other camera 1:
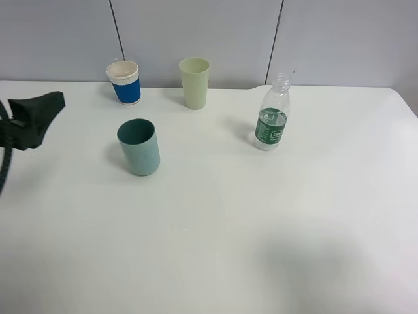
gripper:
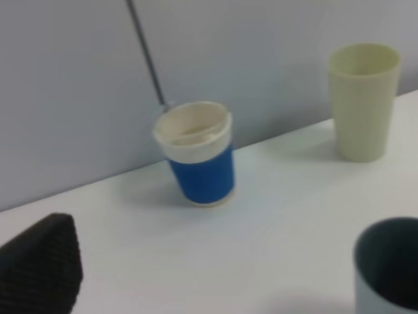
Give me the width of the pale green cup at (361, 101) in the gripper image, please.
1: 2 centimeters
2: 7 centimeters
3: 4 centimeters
2
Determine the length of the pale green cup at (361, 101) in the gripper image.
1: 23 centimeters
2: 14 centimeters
2
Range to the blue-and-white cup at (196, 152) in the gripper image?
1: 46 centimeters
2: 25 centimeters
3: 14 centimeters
1
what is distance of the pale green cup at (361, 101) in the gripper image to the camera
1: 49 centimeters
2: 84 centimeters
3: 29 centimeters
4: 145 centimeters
1
